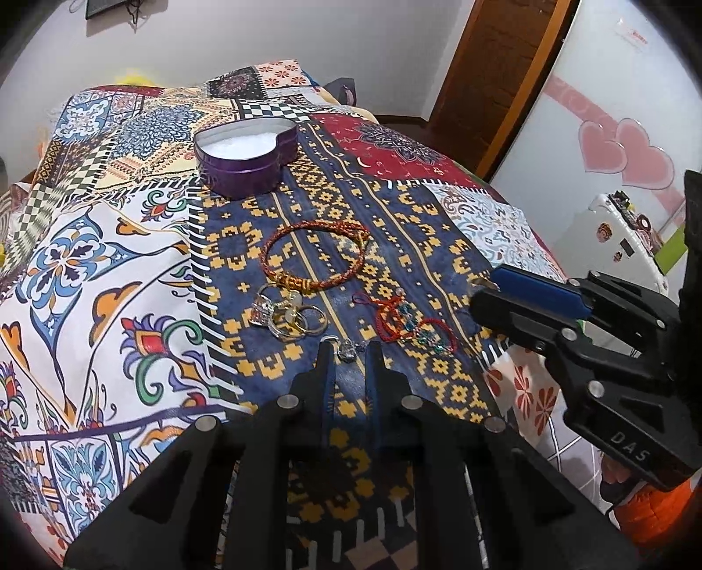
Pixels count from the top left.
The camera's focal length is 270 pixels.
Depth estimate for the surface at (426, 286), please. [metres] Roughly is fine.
about 0.17 m
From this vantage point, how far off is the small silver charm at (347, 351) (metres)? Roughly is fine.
about 0.13 m
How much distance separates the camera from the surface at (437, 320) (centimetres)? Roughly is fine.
about 15 cm
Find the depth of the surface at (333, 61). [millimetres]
about 1186 mm
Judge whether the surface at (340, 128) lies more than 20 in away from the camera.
nope
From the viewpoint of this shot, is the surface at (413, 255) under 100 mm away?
nope
